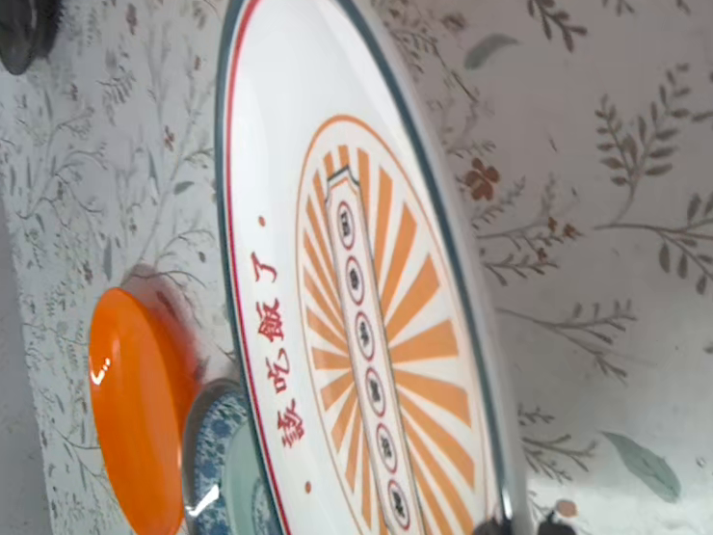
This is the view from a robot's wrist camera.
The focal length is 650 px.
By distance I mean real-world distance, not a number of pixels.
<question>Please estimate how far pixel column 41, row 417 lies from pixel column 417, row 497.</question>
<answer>66.4cm</answer>
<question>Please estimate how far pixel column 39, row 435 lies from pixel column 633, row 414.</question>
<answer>77.9cm</answer>
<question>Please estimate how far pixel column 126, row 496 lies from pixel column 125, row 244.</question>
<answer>15.7cm</answer>
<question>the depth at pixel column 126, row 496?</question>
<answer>50.0cm</answer>
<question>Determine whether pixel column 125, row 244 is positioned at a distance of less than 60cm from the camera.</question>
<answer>yes</answer>
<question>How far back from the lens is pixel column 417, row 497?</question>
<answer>15.1cm</answer>
